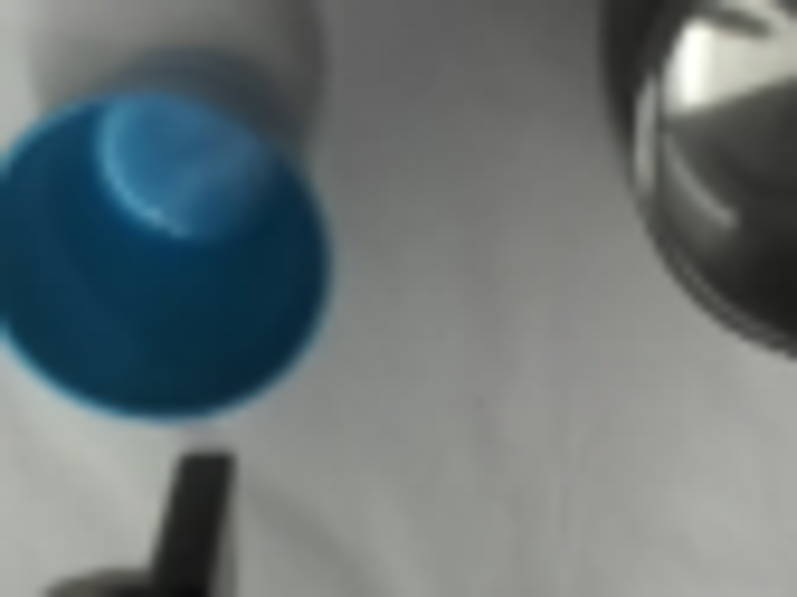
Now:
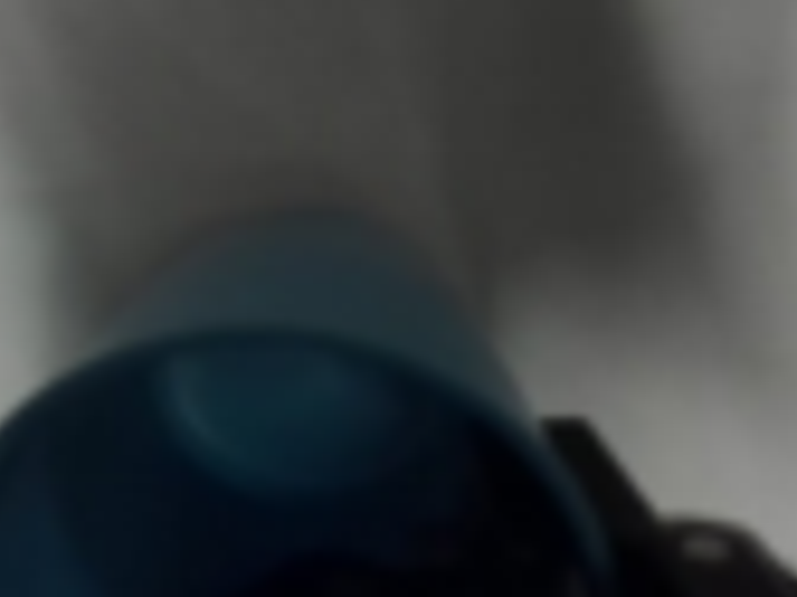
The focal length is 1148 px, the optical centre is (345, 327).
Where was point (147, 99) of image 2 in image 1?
[169, 3]
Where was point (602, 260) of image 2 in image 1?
[411, 177]
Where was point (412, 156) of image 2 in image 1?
[316, 82]
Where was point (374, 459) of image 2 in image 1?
[244, 254]
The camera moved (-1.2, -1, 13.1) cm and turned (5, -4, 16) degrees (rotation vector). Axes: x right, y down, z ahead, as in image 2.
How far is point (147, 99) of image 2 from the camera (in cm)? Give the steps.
In image 1: (169, 3)
Lens distortion: small
Corrected for the turn = (169, 3) rotated by (-5, 4, -16) degrees = (186, 158)
Disparity in y = 158 - 99 = 59 px
Pixels from centre = 158 - 327 = -169 px
Depth = (focal length * move down - pixels from centre * move ahead) / disparity = (1148 * (-1) - (-169) * 13.1) / 59 = (-1148 - (-2213.9)) / 59 = 1065.9 / 59 = 18.1 cm
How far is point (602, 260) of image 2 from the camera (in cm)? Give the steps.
In image 1: (411, 177)
Lens distortion: small
Corrected for the turn = (411, 177) rotated by (-5, 4, -16) degrees = (460, 253)
Disparity in x = 460 - 602 = -142 px
Pixels from centre = 460 - 345 = 115 px
Depth = (focal length * move right - pixels from centre * move ahead) / disparity = (1148 * (-1.2) - 115 * 13.1) / (-142) = (-1377.6 - 1506.5) / (-142) = -2884.1 / (-142) = 20.3 cm
